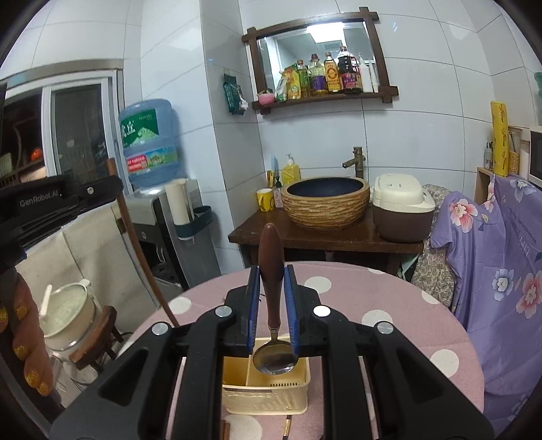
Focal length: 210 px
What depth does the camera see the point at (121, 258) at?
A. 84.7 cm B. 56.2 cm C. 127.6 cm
A.
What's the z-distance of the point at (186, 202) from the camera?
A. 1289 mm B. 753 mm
B.
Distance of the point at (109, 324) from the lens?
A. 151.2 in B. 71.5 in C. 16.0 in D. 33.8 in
C.
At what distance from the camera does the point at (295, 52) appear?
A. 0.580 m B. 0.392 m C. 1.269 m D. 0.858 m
D.
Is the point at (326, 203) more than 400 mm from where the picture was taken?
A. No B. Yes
B.
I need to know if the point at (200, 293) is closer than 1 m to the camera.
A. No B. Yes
B.
